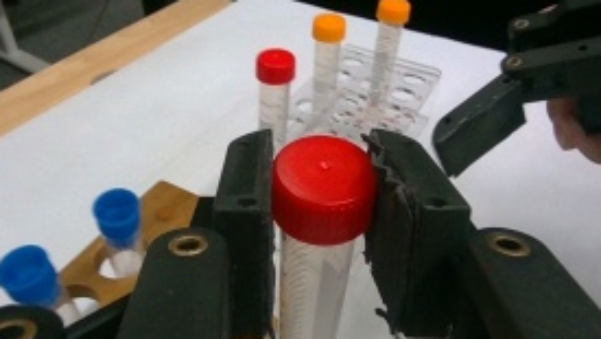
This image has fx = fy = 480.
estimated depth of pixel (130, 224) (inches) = 6.5
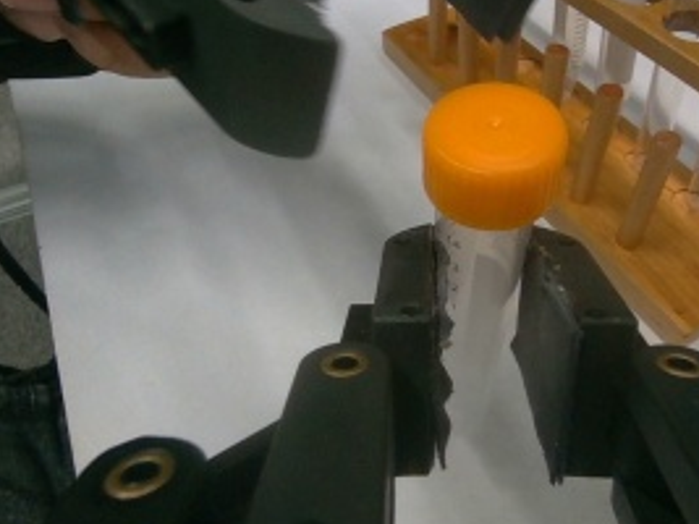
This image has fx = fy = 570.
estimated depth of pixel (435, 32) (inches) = 11.7
